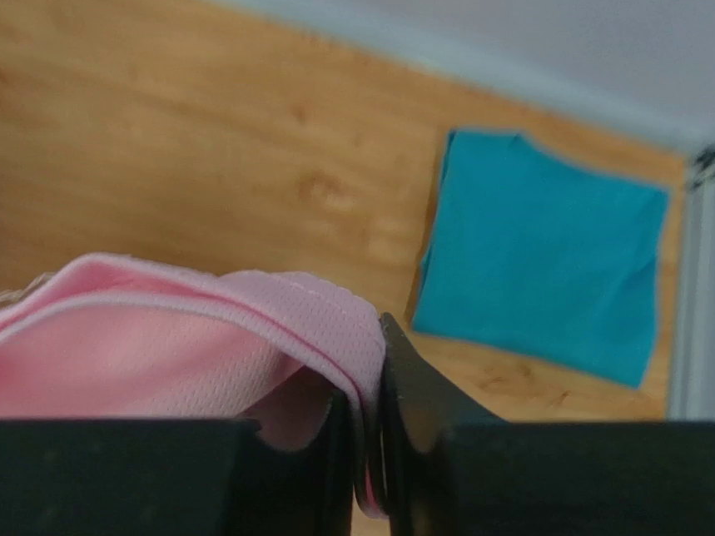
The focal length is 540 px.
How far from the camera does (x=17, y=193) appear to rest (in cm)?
43.4

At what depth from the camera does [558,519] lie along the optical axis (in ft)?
0.097

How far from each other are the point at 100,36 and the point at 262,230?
0.742 ft

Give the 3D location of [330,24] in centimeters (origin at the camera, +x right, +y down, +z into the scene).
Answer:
(-2.6, -23.5, 51.2)

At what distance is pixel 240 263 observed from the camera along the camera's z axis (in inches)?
17.85

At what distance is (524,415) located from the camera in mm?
469

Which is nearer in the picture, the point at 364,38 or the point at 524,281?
the point at 524,281

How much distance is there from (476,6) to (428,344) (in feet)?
0.988

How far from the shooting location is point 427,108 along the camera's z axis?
51.3cm

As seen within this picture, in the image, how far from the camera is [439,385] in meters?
0.092

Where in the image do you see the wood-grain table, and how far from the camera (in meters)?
(96, 107), 0.459 meters

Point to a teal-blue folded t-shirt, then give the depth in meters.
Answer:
(541, 251), 0.465 meters

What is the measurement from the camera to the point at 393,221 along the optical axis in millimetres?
484

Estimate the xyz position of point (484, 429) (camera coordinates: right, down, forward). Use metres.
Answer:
(0.008, 0.010, 0.033)

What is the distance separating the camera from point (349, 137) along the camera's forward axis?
49.3 cm

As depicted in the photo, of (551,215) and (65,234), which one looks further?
(551,215)

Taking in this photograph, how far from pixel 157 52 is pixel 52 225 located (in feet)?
0.582

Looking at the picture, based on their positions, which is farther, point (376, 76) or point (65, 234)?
point (376, 76)

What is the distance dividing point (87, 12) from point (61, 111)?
9.8 centimetres
